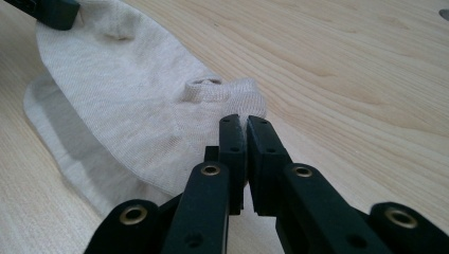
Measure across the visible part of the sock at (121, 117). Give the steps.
Actual span ≈ 9.8 cm
Edge pixels: (95, 162), (171, 35)
Span in the image = √((171 − 95)² + (162 − 35)²) = 148 px
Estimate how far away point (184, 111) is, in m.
0.122
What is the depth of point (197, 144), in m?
0.106
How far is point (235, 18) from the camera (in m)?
0.271
